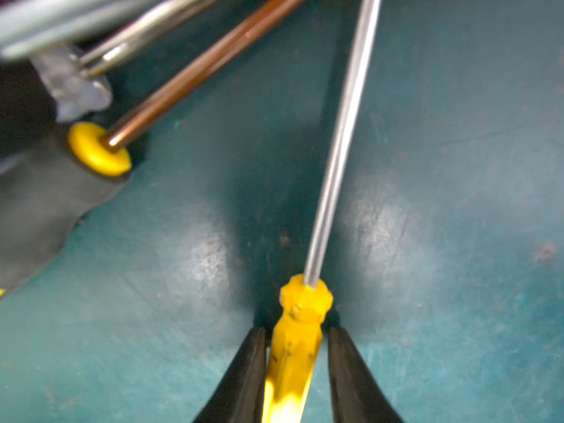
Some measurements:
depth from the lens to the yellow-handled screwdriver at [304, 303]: 3.1 inches
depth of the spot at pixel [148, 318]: 3.9 inches
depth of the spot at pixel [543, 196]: 3.2 inches
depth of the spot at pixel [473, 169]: 3.1 inches
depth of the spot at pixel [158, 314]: 3.9 inches
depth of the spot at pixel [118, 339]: 4.1 inches
